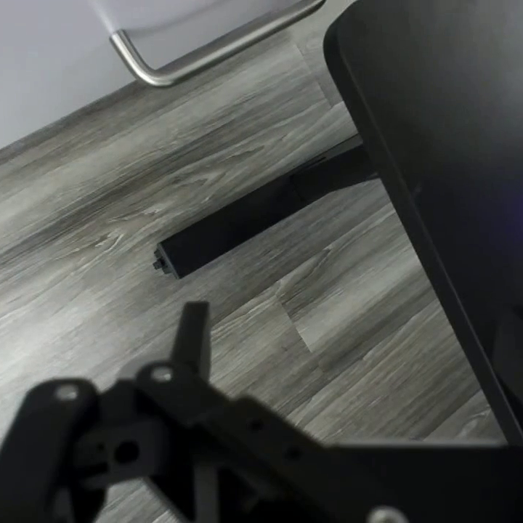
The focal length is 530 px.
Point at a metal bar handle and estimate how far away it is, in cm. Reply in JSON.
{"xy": [164, 77], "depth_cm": 23.1}
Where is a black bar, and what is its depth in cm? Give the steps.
Position in the image: (209, 245)
Edge pixels: (251, 192), (269, 227)
Size in pixels = √((269 − 251)² + (227 − 192)²) = 39 px
True size ≈ 7.1 cm
Depth = focal length × true size / size in pixels = 530 × 7.1 / 39 = 96.5 cm
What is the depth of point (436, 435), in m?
1.18
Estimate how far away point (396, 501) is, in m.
0.07
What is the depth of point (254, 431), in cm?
8.9
